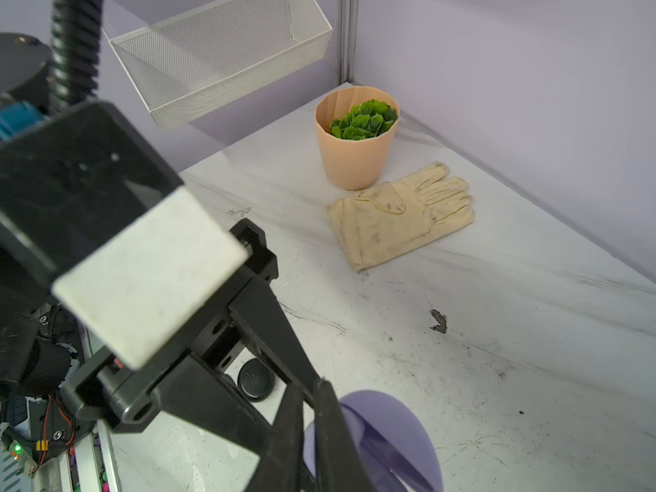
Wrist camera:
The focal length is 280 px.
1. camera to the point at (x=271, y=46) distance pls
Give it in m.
0.531 metres.
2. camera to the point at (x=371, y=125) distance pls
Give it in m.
0.435 metres.
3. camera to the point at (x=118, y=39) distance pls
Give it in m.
0.385 metres.
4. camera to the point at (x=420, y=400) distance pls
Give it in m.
0.357 metres.
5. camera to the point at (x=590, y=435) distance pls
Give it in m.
0.342 metres.
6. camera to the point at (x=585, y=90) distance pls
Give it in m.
0.400 metres.
